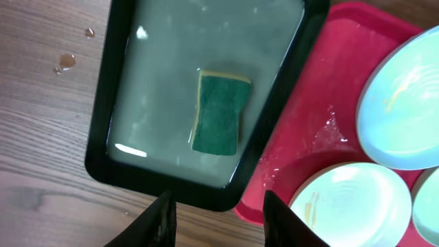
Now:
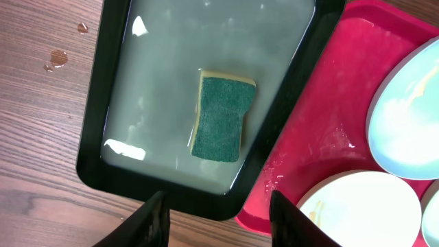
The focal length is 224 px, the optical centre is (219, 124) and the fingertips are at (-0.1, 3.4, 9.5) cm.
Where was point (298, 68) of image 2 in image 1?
[289, 66]
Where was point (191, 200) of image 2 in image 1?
[192, 193]
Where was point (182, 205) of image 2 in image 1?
[184, 198]
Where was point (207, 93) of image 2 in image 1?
[205, 91]
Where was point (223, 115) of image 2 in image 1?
[221, 112]
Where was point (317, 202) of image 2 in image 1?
[312, 194]
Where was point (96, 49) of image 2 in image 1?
[102, 52]
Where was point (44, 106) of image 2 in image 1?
[53, 106]
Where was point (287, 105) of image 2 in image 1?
[280, 100]
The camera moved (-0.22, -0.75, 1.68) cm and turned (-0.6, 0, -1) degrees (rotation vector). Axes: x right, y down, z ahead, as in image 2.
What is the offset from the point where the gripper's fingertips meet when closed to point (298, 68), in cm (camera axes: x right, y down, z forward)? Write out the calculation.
Same point in image 1: (289, 66)
Lens distortion: small
Without the rotation = (289, 66) rotated by (0.6, 0, 1) degrees = (290, 65)
Parallax in x = 290 - 298 = -8 px, too small to triangulate
Depth by eye: about 22.3 cm
Right of the camera = (x - centre x) * depth / focal length = (298 - 219) * 22.3 / 224 = 7.9 cm
Down from the camera = (y - centre y) * depth / focal length = (68 - 124) * 22.3 / 224 = -5.6 cm
Offset = (right, down, depth) - fingertips = (7.9, -5.6, 22.3) - (-0.1, 3.4, 9.5) = (8.0, -9.0, 12.8) cm
Between the fingers? no
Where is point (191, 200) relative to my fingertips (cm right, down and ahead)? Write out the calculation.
Same point in image 1: (192, 193)
Lens distortion: small
Without the rotation = (192, 193) rotated by (0.6, 0, 1) degrees = (191, 190)
Parallax in y = 190 - 200 = -10 px
Pixels from centre = 190 - 124 = 66 px
Depth = (focal length * move down - pixels from centre * move ahead) / parallax = (224 * (-0.75) - 66 * 1.68) / (-10) = (-168 - 110.88) / (-10) = -278.88 / (-10) = 27.9 cm
Right of the camera = (x - centre x) * depth / focal length = (191 - 219) * 27.9 / 224 = -3.5 cm
Down from the camera = (y - centre y) * depth / focal length = (200 - 124) * 27.9 / 224 = 9.5 cm
Offset = (right, down, depth) - fingertips = (-3.5, 9.5, 27.9) - (-0.1, 3.4, 9.5) = (-3.4, 6.1, 18.4) cm
Between the fingers? no
